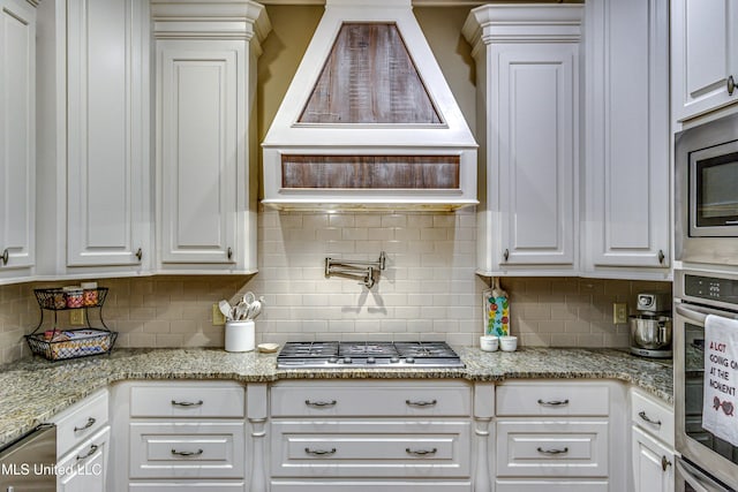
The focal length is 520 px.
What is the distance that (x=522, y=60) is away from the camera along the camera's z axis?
8.36ft

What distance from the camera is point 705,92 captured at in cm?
163

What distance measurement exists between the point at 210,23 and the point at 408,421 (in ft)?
6.83

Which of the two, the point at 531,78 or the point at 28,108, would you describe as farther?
the point at 531,78

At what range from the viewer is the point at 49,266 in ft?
6.92

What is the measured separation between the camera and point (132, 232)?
2402mm

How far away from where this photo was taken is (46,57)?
2.10 meters

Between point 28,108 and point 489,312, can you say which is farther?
point 489,312

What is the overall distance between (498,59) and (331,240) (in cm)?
125

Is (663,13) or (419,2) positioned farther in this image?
(419,2)

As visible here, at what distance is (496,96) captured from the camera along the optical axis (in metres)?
2.55

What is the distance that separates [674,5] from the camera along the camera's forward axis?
70.6 inches

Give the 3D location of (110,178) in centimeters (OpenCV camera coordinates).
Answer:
(-114, -30, 230)

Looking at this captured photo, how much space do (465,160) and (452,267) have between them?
70 cm

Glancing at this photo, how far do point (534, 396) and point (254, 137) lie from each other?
6.06 feet

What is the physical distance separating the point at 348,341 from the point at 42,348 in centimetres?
147

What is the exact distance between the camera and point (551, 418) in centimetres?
232

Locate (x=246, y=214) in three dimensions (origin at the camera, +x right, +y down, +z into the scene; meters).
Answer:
(-0.60, -0.15, 2.57)

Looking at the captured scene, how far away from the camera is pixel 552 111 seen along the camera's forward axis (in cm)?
254

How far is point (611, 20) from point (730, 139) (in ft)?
3.88

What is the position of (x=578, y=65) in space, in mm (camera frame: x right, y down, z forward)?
(1019, -882, 2549)
